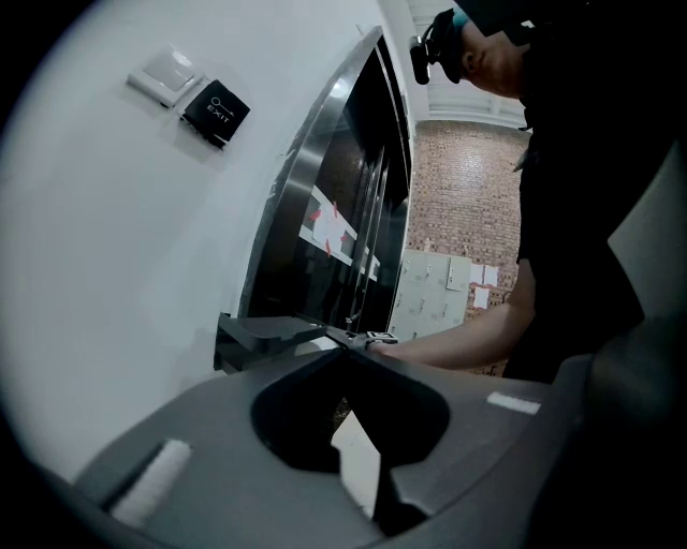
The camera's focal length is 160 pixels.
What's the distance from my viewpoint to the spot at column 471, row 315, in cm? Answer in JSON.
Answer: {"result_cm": 168.4}
